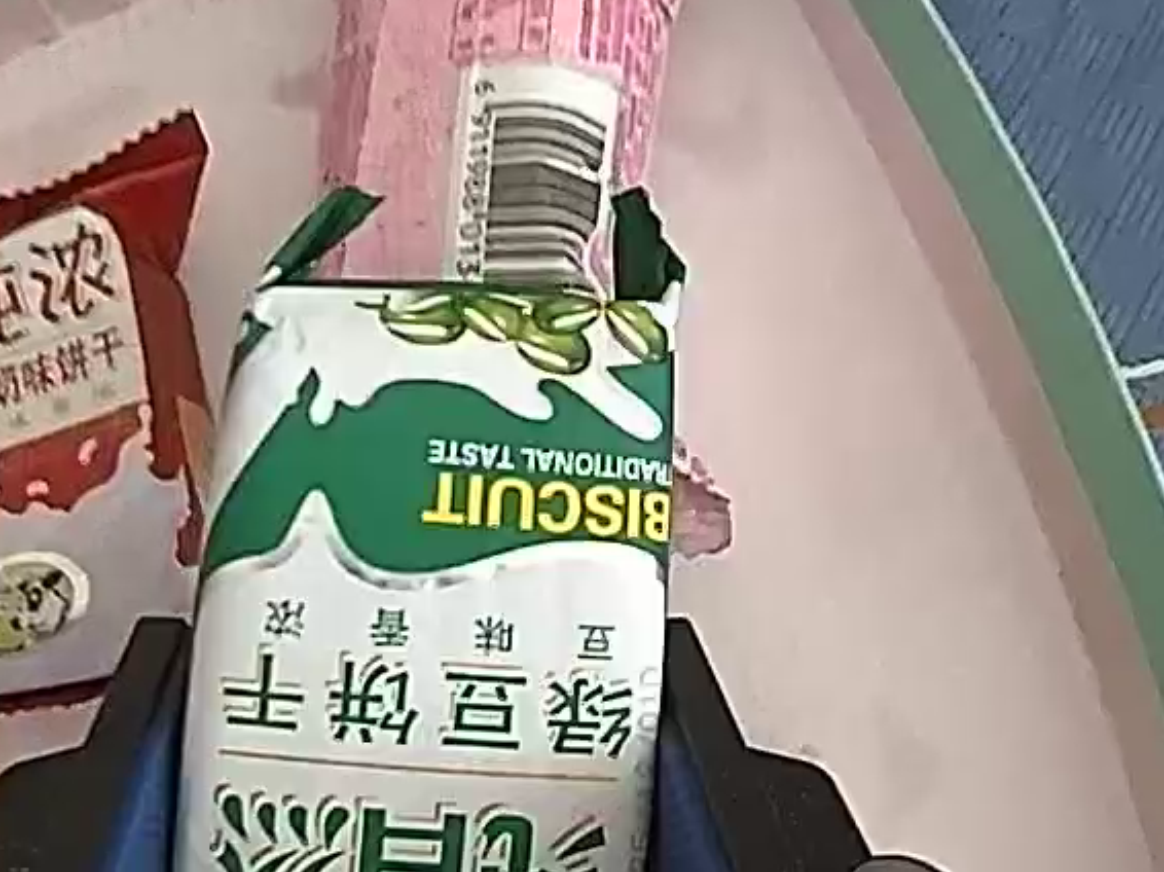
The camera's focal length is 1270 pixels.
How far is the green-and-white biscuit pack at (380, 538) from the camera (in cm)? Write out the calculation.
True span ≈ 3.8 cm
Opposite edges: (209, 525), (669, 560)
Apparent span = √((669 - 209)² + (560 - 525)²) = 461 px
Distance = focal length · true span / apparent span = 1270 · 3.8 / 461 = 10.5 cm
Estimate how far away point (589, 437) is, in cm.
10.5
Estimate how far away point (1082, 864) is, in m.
0.140
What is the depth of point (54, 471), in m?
0.165
